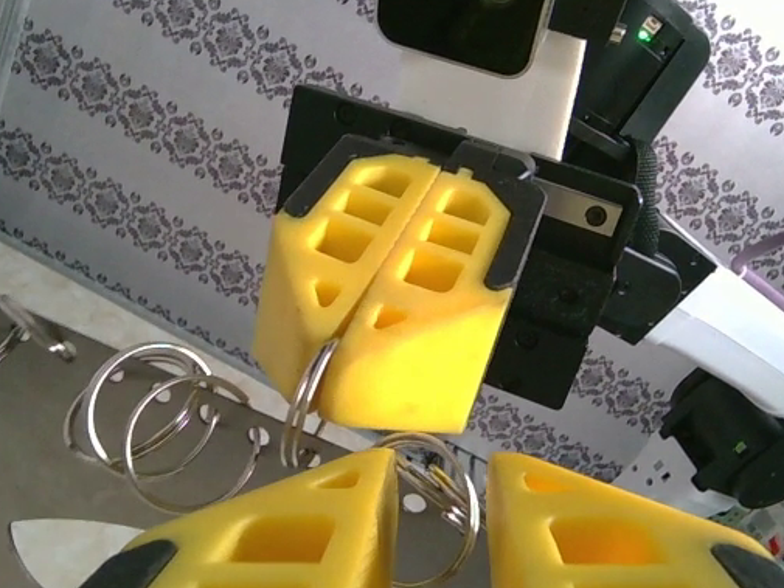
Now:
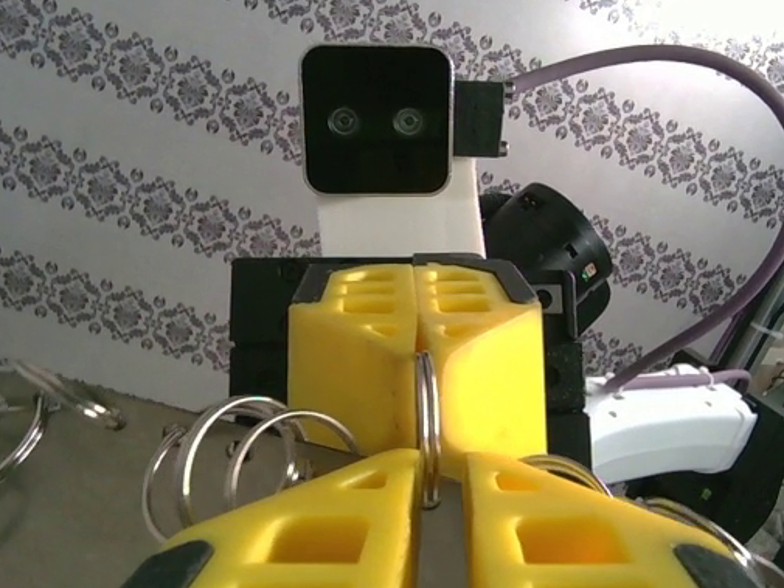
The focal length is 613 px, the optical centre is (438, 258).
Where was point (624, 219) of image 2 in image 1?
[735, 174]
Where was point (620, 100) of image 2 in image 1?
[765, 46]
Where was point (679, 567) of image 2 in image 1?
on the gripper
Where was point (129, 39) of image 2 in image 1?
out of view
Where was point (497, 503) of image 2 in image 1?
on the gripper
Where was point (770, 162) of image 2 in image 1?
out of view
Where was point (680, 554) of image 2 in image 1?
on the gripper
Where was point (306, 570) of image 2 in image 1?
on the gripper
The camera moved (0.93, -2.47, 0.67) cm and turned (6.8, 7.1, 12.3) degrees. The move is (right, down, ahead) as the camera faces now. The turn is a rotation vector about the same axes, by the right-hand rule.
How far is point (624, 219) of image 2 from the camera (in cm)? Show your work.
Same point in image 1: (735, 174)
Lens distortion: small
Corrected for the turn = (735, 174) rotated by (-6.8, -7.1, -12.3) degrees = (628, 199)
Disparity in y = 199 − 219 = -20 px
Pixels from centre = 199 − 258 = -59 px
Depth = (focal length × move down − pixels from centre × move ahead) ÷ disparity = (613 × (-2.47) − (-59) × 0.67) ÷ (-20) = (-1514.11 − (-39.53)) ÷ (-20) = -1474.58 ÷ (-20) = 73.7 cm
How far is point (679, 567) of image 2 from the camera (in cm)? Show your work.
Same point in image 1: it moves with the camera, so can't triangulate
Depth ≈ 6.0 cm
